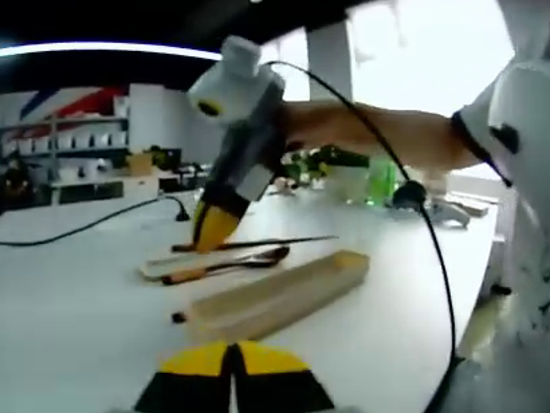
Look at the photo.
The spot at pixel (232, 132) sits 0.28 meters from the camera.
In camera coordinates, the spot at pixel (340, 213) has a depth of 0.79 meters.
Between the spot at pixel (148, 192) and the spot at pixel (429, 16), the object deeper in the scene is the spot at pixel (148, 192).
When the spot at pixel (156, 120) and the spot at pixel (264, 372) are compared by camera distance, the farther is the spot at pixel (156, 120).
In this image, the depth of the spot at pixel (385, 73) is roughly 2.43 meters.
